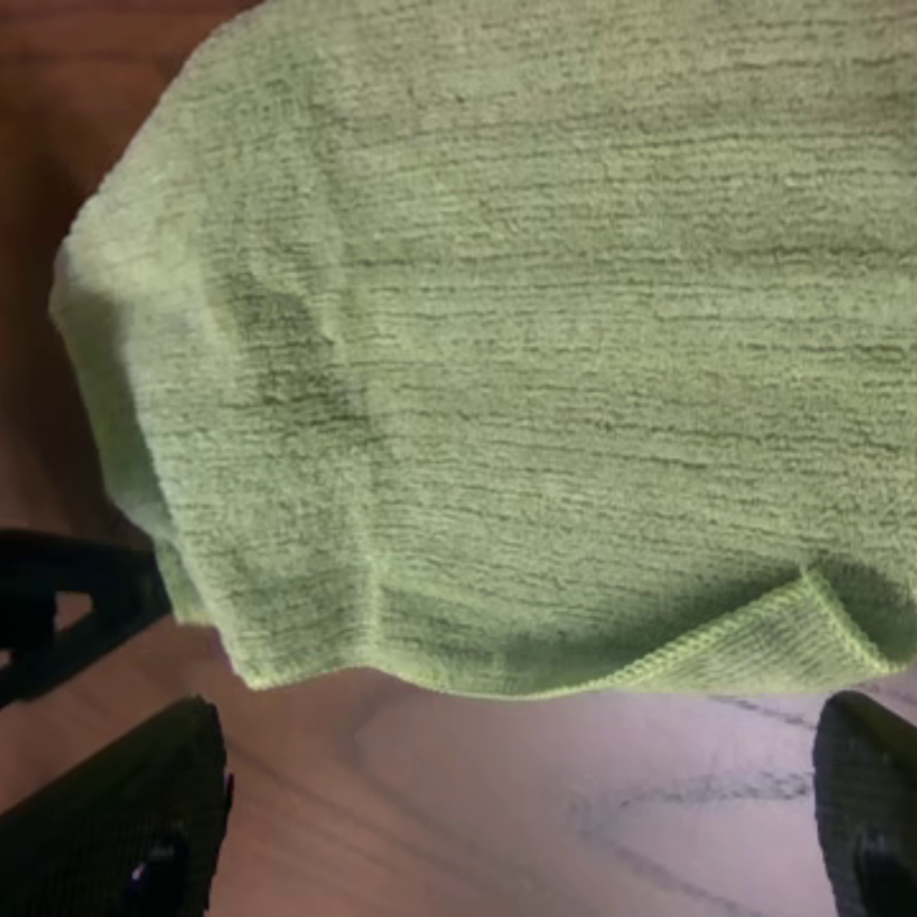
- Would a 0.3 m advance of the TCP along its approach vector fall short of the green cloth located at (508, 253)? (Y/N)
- N.
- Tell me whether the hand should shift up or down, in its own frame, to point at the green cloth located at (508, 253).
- Up.
